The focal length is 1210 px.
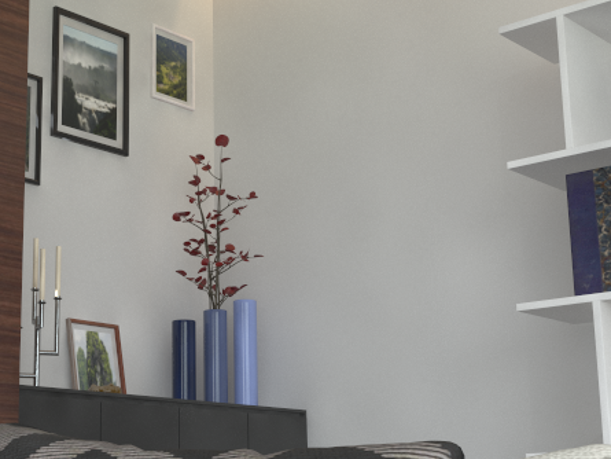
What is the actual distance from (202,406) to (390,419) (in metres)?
0.56

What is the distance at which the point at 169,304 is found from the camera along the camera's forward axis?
3.87m

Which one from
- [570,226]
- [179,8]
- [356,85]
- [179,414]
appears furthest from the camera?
[179,8]

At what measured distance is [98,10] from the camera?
3.83 metres

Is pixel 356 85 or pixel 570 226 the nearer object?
pixel 570 226

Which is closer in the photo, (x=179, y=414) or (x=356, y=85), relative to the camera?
(x=179, y=414)

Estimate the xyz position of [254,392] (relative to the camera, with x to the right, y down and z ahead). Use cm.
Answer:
(-16, 50, 374)

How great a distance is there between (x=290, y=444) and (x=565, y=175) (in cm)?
114

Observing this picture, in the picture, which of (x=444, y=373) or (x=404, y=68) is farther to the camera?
(x=404, y=68)

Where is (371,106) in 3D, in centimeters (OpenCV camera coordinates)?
(20, -38, 377)

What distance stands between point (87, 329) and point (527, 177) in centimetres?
134

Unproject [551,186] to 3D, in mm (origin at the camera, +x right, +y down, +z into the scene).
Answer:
(660, -116, 3344)

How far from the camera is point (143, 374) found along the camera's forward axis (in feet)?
12.2

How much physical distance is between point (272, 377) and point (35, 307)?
937 mm

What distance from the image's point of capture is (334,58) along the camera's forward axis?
3.90 meters

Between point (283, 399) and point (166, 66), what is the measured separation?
1171 mm

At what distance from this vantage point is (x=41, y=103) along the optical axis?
11.7ft

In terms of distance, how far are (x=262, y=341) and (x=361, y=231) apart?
50 cm

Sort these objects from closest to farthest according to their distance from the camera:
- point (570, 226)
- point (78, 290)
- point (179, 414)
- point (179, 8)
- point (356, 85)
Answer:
point (570, 226) → point (179, 414) → point (78, 290) → point (356, 85) → point (179, 8)

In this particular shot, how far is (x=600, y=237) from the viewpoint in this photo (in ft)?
9.77

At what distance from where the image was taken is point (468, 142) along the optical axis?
3529mm

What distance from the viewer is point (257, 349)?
3.90 metres

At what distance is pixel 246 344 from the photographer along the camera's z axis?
3766 mm
